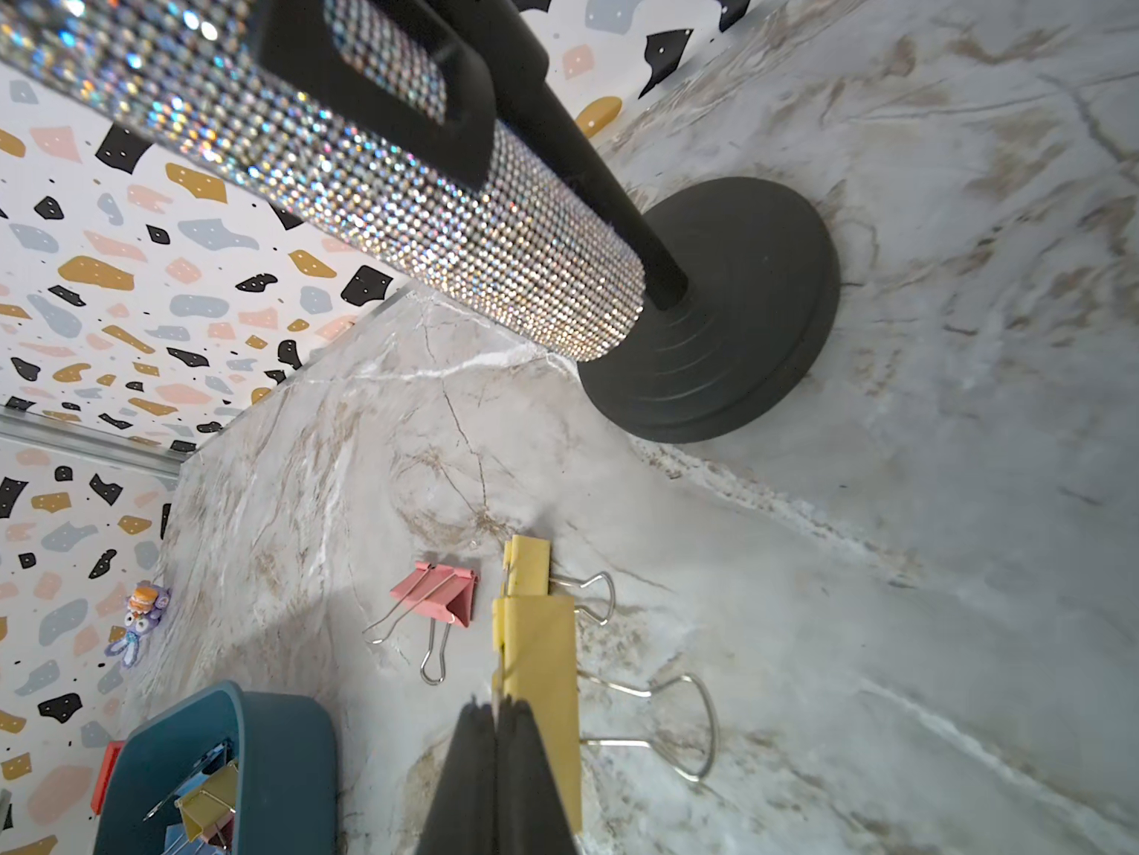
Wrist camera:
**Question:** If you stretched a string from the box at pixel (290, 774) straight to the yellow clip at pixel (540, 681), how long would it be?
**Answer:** They're about 23.7 cm apart.

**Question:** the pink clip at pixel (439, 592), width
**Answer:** It measures about 3.0 cm.

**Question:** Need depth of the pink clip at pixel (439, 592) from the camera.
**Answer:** Maybe 27.2 cm.

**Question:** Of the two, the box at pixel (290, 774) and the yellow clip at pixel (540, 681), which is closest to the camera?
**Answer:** Going with the yellow clip.

